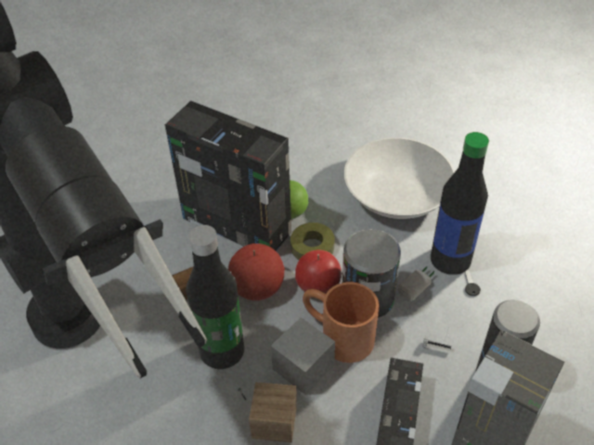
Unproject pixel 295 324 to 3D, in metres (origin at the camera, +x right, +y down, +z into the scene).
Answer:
(-0.002, 0.129, 0.932)

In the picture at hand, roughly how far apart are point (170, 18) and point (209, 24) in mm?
86

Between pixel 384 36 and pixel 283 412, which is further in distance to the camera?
pixel 384 36

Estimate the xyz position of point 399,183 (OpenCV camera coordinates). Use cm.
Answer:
(16.4, -6.3, 117.3)

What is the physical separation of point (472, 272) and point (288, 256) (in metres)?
0.267

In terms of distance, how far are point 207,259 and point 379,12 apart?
2.903 feet

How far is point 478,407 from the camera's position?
755 millimetres

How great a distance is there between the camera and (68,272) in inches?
23.38

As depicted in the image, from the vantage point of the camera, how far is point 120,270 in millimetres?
1068

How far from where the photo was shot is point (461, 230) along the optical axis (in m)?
0.980

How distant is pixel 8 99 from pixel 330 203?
59.1 cm

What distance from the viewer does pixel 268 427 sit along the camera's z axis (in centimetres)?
86.3

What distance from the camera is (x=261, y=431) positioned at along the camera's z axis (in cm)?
87.2

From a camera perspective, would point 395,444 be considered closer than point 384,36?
Yes

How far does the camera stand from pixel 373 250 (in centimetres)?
94.2

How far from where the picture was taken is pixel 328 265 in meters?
0.994

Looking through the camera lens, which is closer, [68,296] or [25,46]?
[68,296]
